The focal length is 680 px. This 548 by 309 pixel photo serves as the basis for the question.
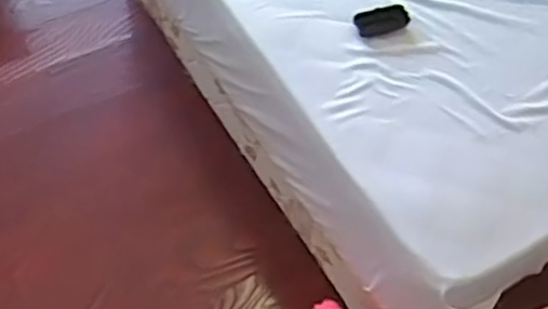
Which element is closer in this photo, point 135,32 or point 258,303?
point 258,303

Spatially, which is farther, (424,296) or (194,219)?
(194,219)

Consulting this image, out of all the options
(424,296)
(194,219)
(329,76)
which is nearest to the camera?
(424,296)

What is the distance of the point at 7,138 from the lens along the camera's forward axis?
1.711 metres

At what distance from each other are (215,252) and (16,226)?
44.1cm

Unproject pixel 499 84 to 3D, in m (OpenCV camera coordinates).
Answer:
(0.440, -0.136, 1.313)

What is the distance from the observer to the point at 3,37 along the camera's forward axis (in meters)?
2.193

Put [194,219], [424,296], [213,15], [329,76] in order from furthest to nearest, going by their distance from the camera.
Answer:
[194,219]
[213,15]
[329,76]
[424,296]

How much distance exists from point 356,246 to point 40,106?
3.077 feet

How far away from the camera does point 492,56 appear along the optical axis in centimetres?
134.5

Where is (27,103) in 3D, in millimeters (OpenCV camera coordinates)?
(-623, -130, 1756)

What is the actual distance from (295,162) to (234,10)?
320 mm

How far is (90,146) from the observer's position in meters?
1.675

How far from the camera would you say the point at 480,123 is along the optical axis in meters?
1.244

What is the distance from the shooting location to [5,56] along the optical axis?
7.320 ft

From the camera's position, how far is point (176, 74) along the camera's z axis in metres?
1.782

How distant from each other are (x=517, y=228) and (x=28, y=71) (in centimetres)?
127.3

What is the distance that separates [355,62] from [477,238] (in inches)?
15.44

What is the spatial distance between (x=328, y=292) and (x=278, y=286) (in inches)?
4.46

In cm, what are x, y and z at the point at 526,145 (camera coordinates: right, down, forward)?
(47.0, -1.7, 125.3)

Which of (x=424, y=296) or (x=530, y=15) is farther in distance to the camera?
(x=530, y=15)

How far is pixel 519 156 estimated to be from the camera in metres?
1.242

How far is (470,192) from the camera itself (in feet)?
3.905
